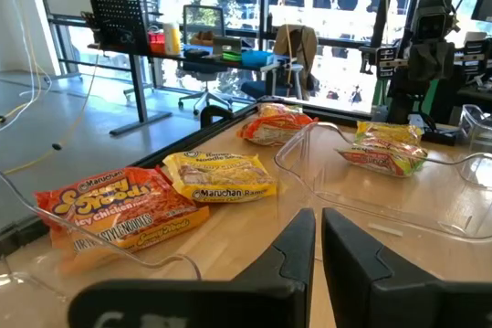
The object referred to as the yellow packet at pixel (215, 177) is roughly fourteen centimetres long.
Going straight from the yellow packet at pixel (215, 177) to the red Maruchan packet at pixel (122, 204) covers twelve centimetres.
